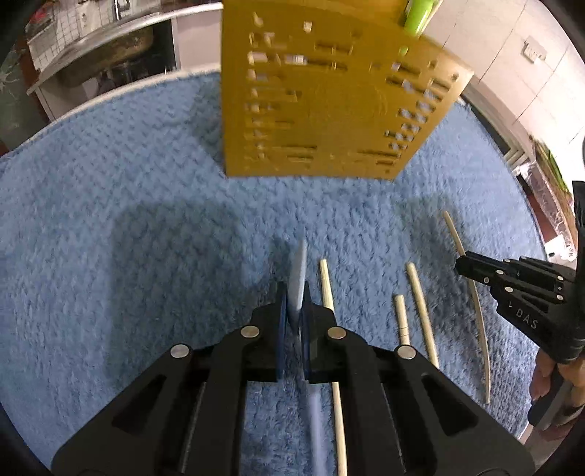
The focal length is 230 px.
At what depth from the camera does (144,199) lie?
5.62 inches

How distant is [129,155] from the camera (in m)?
0.15

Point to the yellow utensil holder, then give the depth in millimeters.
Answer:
[321,110], 108 millimeters

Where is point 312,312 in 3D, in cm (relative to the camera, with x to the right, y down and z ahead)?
(0.9, 3.3, 9.0)

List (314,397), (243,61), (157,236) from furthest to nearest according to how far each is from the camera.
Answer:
1. (157,236)
2. (314,397)
3. (243,61)

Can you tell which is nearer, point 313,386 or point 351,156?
point 313,386

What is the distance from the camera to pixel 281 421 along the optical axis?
0.339 feet

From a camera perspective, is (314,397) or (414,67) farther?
(314,397)

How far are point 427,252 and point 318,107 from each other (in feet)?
0.49

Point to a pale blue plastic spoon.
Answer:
[299, 278]

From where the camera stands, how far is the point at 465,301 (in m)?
0.16

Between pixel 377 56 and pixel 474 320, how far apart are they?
9.07 inches

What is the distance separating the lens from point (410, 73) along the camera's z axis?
8.3cm

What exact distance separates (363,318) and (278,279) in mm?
63

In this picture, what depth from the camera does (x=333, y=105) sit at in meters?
0.11

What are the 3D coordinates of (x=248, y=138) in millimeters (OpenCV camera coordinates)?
(-25, -55, 121)

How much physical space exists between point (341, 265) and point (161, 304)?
4.80 inches

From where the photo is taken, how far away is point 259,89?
9.1 cm

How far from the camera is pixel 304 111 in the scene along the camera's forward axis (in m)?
0.11
